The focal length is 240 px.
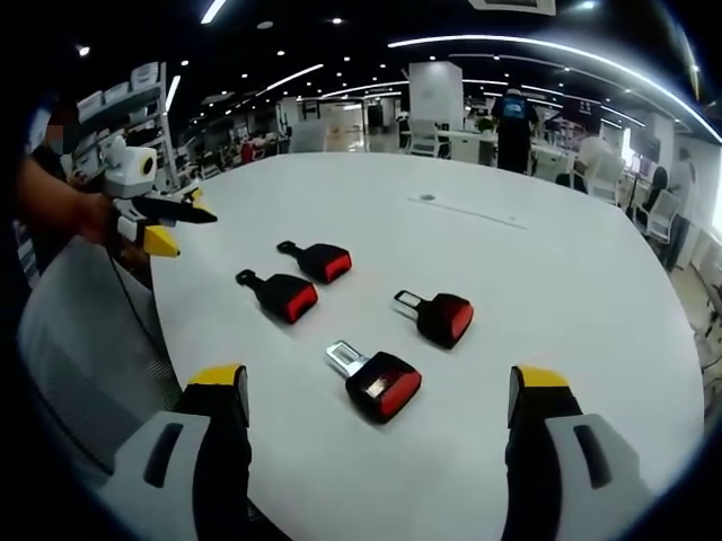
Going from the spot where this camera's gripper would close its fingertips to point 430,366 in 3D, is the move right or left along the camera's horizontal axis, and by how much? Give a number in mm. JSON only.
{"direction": "right", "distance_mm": 58}

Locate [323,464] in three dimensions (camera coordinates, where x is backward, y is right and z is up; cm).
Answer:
(-14.0, -3.7, -16.4)

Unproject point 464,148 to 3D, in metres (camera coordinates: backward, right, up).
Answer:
(-2.867, 1.338, 1.631)

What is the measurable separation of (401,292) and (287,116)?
6.770 m

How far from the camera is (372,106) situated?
521.0cm

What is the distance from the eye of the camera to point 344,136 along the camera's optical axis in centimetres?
523.5

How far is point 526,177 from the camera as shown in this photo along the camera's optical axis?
850mm

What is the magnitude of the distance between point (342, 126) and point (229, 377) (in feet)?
20.939

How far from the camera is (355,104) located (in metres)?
5.357

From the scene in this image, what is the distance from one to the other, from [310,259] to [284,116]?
6631mm

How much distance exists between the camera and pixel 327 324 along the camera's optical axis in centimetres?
27.6

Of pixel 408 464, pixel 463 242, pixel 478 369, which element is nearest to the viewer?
pixel 408 464

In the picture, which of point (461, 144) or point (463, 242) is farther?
point (461, 144)

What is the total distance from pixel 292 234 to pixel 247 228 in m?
0.161

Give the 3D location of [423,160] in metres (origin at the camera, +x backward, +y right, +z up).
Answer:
(-1.082, 0.272, 0.516)

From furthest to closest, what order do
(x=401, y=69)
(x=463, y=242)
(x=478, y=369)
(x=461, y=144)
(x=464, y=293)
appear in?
(x=401, y=69) > (x=461, y=144) > (x=463, y=242) > (x=464, y=293) > (x=478, y=369)

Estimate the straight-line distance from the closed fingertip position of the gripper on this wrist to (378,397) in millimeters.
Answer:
57

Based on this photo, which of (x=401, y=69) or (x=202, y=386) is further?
(x=401, y=69)

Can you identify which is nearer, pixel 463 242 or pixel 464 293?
pixel 464 293

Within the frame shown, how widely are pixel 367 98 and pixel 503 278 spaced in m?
6.735

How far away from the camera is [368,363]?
196 mm

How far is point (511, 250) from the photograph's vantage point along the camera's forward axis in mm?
376

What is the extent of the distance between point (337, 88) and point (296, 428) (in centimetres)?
742.1

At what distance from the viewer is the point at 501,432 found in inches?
5.72

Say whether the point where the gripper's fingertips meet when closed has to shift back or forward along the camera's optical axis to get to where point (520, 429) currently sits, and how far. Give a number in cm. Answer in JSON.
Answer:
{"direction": "back", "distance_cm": 6.8}

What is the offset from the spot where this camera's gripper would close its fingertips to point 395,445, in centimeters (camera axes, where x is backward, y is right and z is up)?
(-2.8, 1.8, -8.8)

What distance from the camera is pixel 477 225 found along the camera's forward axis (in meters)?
0.462
